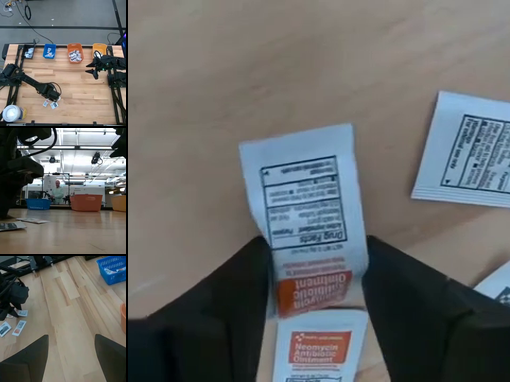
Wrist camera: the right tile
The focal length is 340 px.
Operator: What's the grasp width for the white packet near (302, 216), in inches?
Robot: Looks like 1 inch.
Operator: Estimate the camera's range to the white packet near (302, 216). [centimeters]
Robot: Approximately 10 centimeters.
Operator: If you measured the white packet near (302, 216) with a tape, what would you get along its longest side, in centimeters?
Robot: Roughly 5 centimeters at its longest.
